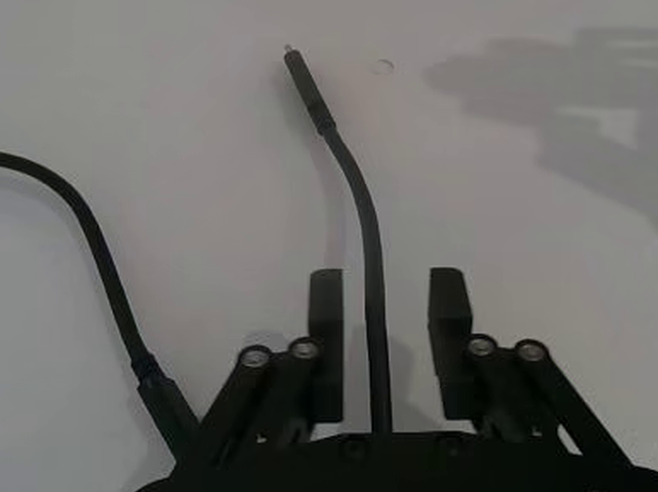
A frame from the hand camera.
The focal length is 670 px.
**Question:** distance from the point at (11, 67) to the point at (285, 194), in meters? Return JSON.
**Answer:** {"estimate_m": 0.115}

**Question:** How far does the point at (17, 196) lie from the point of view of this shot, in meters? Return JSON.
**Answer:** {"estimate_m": 0.207}

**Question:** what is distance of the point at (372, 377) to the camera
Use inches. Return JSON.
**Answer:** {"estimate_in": 6.4}

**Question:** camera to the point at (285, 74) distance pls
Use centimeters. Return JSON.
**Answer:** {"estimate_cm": 23.3}

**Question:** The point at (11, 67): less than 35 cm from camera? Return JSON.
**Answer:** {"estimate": true}

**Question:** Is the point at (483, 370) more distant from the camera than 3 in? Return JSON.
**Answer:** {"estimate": true}

